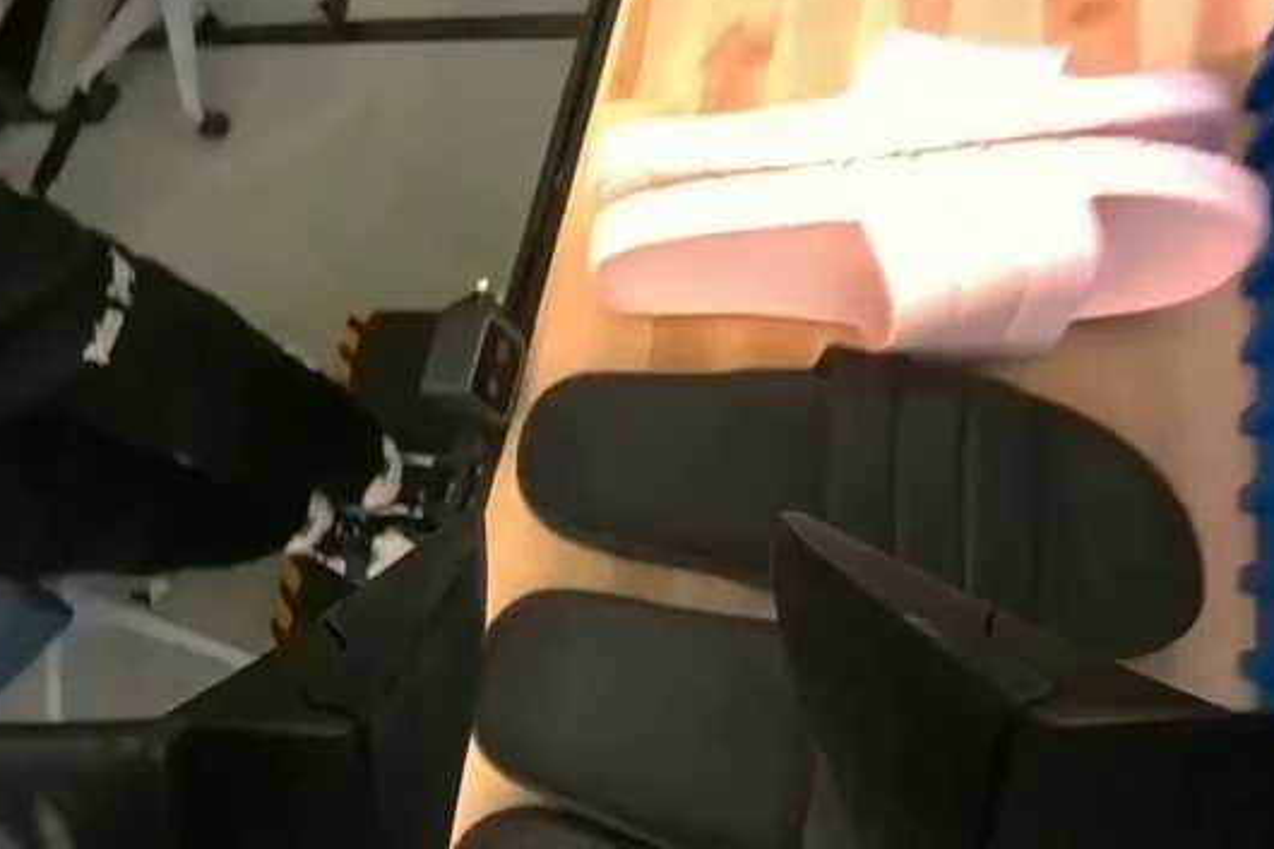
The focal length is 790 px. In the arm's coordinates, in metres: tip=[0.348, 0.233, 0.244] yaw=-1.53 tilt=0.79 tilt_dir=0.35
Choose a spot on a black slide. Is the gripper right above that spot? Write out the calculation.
Black slide: pixel (626, 717)
Going straight down, the gripper lands at: (765, 668)
Error right in the image ≈ -0.055 m
Error up in the image ≈ -0.017 m
Image right, in the arm's axes = (cos(yaw), sin(yaw)) = (cos(-1.53), sin(-1.53)) = (0.041, -0.999)
Image up, in the arm's axes = (-sin(yaw), cos(yaw)) = (0.999, 0.041)
Move = error right × image right + error up × image up = -0.055 × (0.041, -0.999) + (-0.017) × (0.999, 0.041) = (-0.019, 0.054) m
Target = tip + move = (0.348, 0.233) + (-0.019, 0.054) = (0.329, 0.287) m
Distance to move = √((-0.019)² + 0.054²) = 0.057 m
Lined up (within 0.02 m)? 0.057 ≥ 0.02, so no
